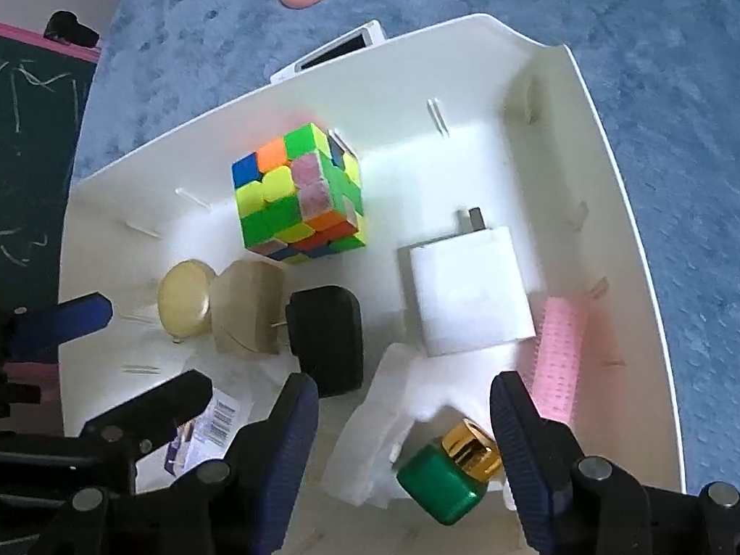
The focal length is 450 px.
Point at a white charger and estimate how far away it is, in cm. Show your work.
Location: (469, 284)
Edge pixels: (458, 236), (482, 348)
Apparent size = √((482 - 458)² + (348 - 236)²) = 115 px
Real size ≈ 5.4 cm
Depth = focal length × real size / apparent size = 450 × 5.4 / 115 = 21.1 cm
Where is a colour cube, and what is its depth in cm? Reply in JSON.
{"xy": [299, 189], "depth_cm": 21.6}
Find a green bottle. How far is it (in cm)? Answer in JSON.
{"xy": [449, 474], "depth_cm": 18.5}
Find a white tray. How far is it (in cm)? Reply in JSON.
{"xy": [461, 114], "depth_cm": 24.5}
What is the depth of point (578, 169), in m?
0.195
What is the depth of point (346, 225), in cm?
23.1
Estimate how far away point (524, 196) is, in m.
0.239
